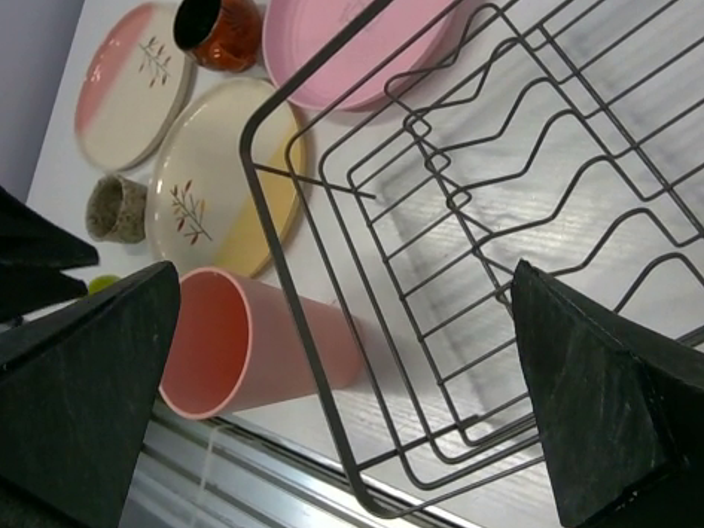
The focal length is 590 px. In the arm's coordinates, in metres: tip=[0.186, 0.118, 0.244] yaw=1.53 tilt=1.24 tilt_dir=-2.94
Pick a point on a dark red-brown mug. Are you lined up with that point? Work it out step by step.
Dark red-brown mug: pixel (218, 26)
Where the gripper would land if lowered straight down: (600, 331)
Error right in the image ≈ -0.286 m
Error up in the image ≈ 0.278 m
Image right, in the arm's axes = (cos(yaw), sin(yaw)) = (cos(1.53), sin(1.53)) = (0.041, 0.999)
Image up, in the arm's axes = (-sin(yaw), cos(yaw)) = (-0.999, 0.041)
Move = error right × image right + error up × image up = -0.286 × (0.041, 0.999) + 0.278 × (-0.999, 0.041) = (-0.289, -0.274) m
New position = tip + move = (0.186, 0.118) + (-0.289, -0.274) = (-0.103, -0.156) m
Length of the move = √((-0.289)² + (-0.274)²) = 0.398 m
Lined up (within 0.02 m)? 0.398 ≥ 0.02, so no
